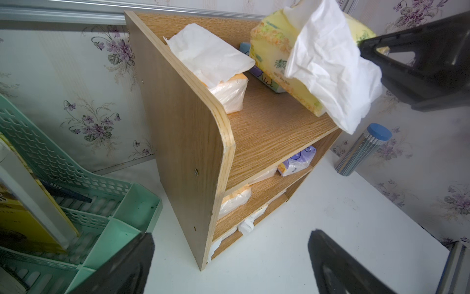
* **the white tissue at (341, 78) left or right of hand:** right
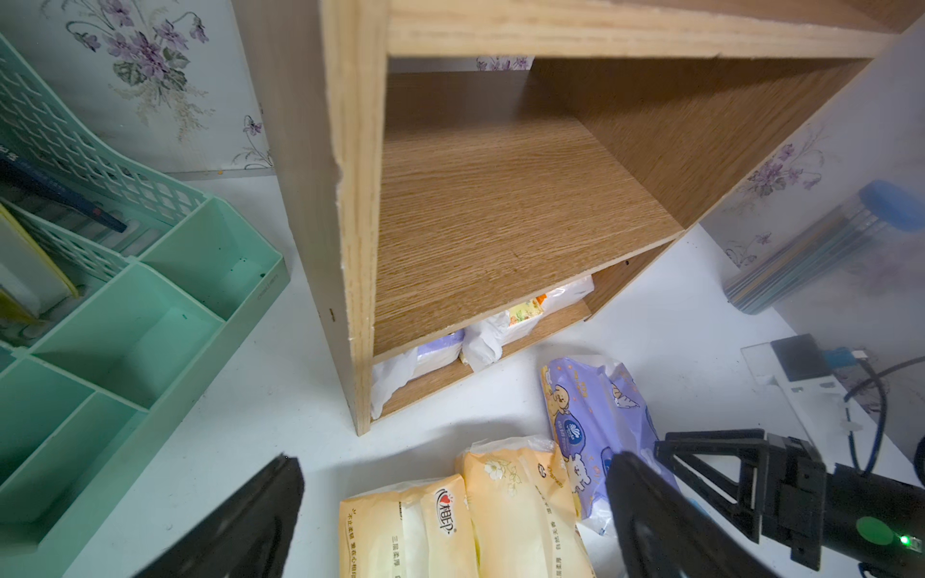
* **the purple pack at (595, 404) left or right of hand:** right
